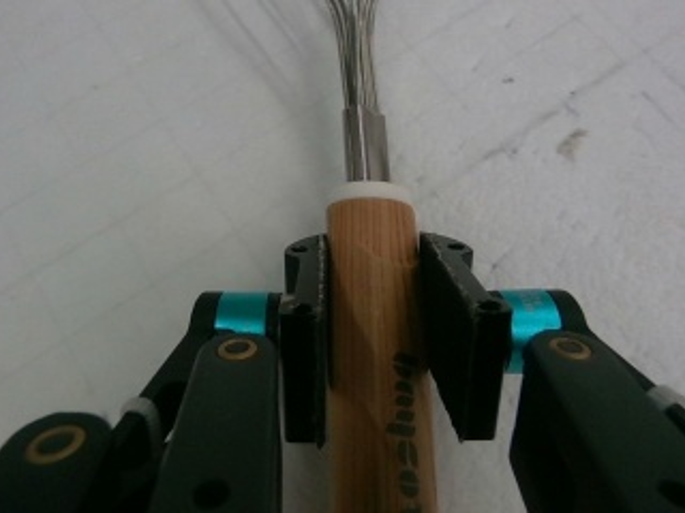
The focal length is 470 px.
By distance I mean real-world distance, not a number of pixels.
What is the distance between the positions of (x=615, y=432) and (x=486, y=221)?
0.230 ft

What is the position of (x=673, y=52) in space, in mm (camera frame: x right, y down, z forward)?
(93, -57, 133)

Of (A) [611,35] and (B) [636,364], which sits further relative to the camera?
(A) [611,35]

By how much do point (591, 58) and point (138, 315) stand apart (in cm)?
13.9

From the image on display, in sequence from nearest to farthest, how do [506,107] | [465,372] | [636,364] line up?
1. [465,372]
2. [636,364]
3. [506,107]

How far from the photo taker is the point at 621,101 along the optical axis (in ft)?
0.42

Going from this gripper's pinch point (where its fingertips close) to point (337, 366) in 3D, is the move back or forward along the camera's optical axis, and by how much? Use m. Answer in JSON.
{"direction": "back", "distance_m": 0.029}

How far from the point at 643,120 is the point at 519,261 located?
55 mm

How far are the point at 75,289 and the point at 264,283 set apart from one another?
0.04 metres

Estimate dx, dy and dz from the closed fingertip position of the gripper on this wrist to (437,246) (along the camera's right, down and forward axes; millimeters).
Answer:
(13, -10, -27)

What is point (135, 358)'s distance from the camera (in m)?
0.10

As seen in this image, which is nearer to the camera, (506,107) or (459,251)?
(459,251)

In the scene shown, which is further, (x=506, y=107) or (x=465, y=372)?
(x=506, y=107)

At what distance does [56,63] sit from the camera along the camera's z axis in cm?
12.8

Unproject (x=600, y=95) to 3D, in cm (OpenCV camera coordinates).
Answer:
(7.0, -4.4, 12.8)

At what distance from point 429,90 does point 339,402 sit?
89 mm

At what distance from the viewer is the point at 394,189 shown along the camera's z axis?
0.09 metres

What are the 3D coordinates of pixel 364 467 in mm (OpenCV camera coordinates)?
(4, 34, 75)

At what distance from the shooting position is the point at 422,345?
0.278ft

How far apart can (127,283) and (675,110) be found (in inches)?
5.86

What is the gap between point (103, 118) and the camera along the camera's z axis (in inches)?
4.84

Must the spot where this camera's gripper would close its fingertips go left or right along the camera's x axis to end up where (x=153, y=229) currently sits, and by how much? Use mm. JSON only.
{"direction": "left", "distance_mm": 51}

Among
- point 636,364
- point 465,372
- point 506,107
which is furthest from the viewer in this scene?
point 506,107

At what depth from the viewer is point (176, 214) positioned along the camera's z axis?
4.51 inches

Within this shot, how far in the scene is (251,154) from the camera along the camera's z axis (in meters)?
0.12

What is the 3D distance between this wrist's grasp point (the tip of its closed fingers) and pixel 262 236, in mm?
28

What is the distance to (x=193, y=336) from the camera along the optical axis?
0.07 metres
